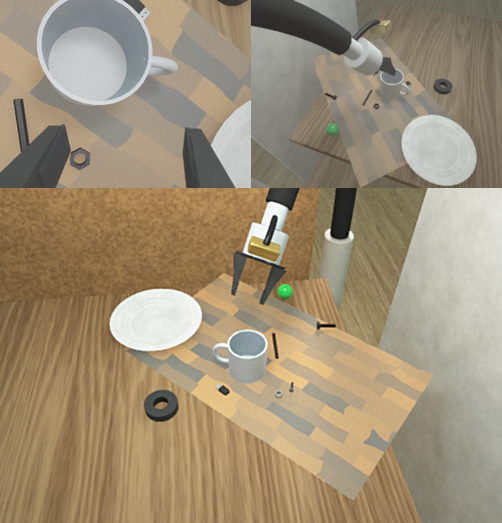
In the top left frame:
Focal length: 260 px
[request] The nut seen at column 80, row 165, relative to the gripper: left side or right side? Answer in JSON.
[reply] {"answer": "left"}
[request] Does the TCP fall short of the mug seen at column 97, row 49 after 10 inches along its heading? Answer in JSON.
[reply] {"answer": false}
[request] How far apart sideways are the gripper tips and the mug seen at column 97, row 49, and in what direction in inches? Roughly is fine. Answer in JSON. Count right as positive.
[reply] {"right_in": -2}
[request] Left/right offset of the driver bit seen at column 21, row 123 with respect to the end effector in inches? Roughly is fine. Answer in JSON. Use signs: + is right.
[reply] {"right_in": -5}
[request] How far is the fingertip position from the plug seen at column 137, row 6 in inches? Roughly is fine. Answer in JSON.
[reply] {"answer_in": 8}
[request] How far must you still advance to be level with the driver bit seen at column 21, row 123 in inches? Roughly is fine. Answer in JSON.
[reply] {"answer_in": 4}
